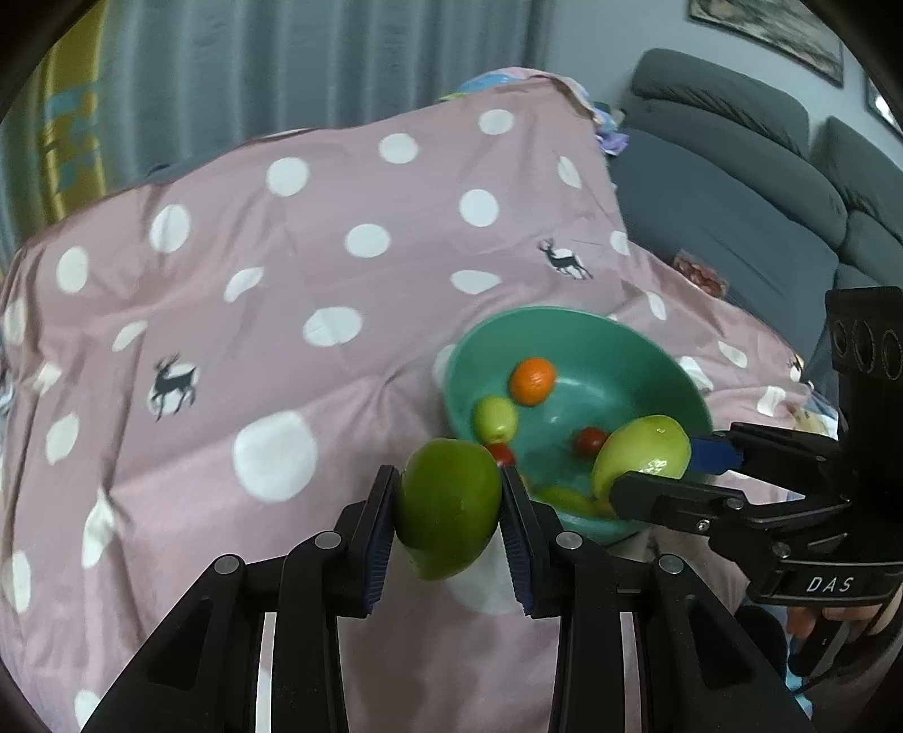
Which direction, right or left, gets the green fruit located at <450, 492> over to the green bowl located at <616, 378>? right
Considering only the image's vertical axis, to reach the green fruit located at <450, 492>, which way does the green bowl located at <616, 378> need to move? down
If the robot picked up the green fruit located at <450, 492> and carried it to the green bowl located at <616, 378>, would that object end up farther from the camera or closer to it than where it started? farther
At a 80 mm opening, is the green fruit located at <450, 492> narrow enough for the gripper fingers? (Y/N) Y
